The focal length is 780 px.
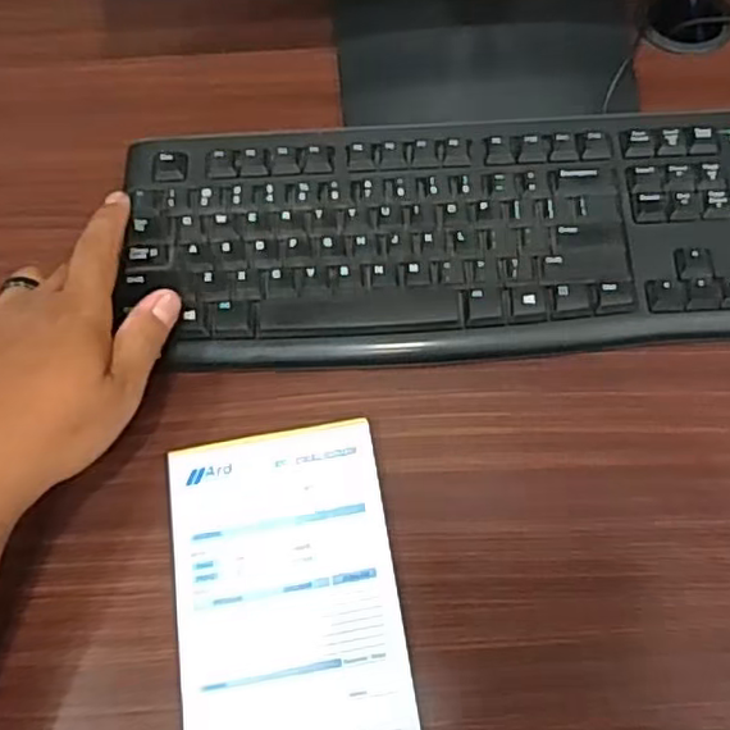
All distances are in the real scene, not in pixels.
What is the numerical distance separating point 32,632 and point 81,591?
28 millimetres

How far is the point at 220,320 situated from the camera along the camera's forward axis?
0.432 m

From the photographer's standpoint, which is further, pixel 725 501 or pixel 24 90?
pixel 24 90

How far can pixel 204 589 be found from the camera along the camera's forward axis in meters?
0.382

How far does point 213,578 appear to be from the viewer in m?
0.384

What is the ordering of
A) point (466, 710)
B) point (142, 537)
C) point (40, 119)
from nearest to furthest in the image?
point (466, 710), point (142, 537), point (40, 119)

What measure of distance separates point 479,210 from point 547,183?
4.3 centimetres

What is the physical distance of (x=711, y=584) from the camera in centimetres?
36.7

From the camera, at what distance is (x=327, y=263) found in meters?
0.441

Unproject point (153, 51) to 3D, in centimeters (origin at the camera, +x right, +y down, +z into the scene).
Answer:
(-14.5, -21.5, 55.4)

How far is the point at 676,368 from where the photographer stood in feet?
1.367

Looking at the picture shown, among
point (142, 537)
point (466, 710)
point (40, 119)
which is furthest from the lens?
point (40, 119)

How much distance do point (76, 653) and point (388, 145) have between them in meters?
0.323

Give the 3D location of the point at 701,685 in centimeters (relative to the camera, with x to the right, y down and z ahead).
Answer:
(15.7, 15.0, 34.8)

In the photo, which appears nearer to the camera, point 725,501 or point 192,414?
point 725,501

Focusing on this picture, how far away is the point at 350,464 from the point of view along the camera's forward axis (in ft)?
1.322

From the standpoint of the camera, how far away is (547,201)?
44.5cm

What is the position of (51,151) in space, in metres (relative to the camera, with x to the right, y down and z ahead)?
(-0.201, -0.137, 0.521)

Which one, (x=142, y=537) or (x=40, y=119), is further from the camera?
(x=40, y=119)

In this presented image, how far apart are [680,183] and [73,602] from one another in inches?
15.75

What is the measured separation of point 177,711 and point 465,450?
0.188 metres

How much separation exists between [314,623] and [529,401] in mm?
160

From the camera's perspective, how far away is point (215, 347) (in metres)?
0.431
